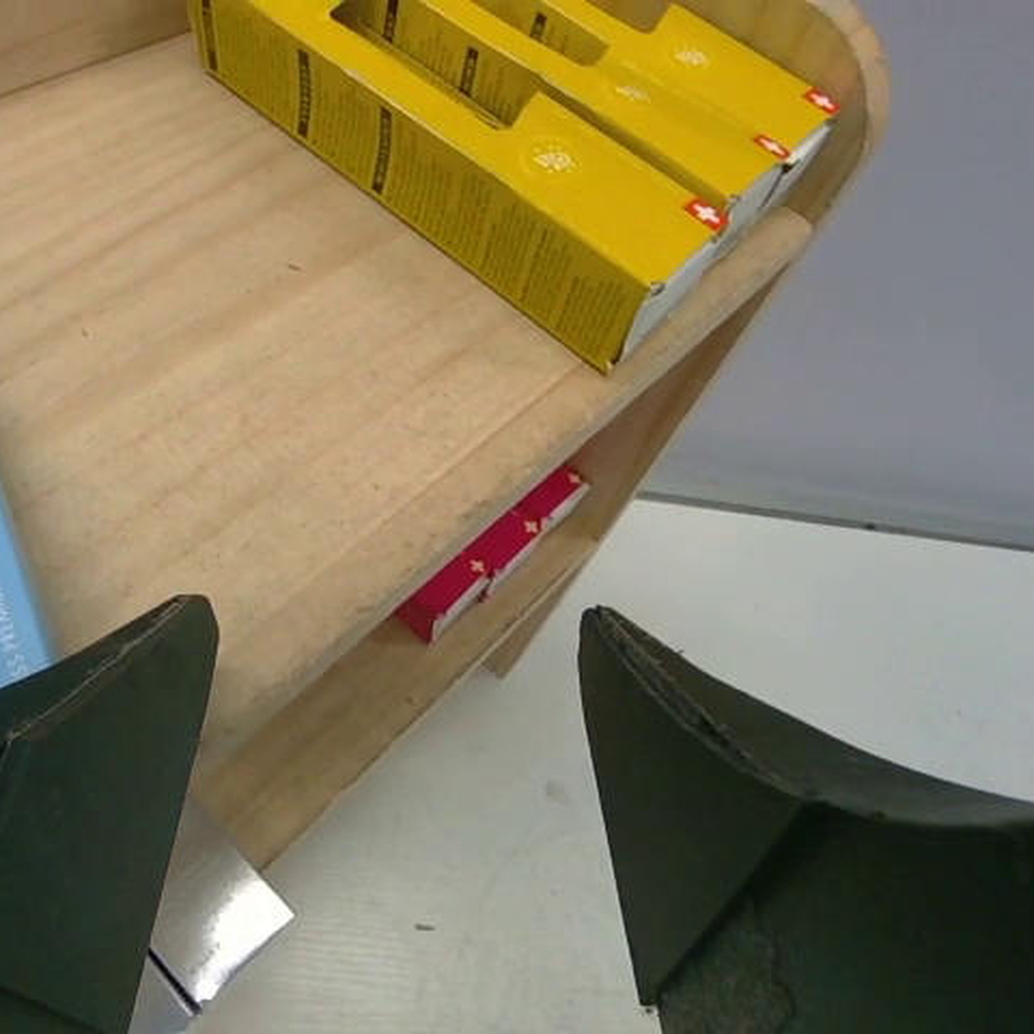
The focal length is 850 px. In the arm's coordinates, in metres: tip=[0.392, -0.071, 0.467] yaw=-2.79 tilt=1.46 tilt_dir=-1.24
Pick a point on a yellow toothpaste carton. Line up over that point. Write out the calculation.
Yellow toothpaste carton: pixel (457, 42)
Going straight down, the gripper lands at: (293, 942)
Error right in the image ≈ 0.010 m
Error up in the image ≈ 0.173 m
Image right, in the arm's axes = (cos(yaw), sin(yaw)) = (cos(-2.79), sin(-2.79)) = (-0.939, -0.344)
Image up, in the arm's axes = (-sin(yaw), cos(yaw)) = (0.344, -0.939)
Move = error right * image right + error up * image up = 0.010 * (-0.939, -0.344) + 0.173 * (0.344, -0.939) = (0.050, -0.166) m
Target = tip + move = (0.392, -0.071) + (0.050, -0.166) = (0.442, -0.237) m
Length of the move = sqrt(0.050^2 + (-0.166)^2) = 0.173 m
Lined up to begin with (within 0.02 m)? 0.173 >= 0.02, so no
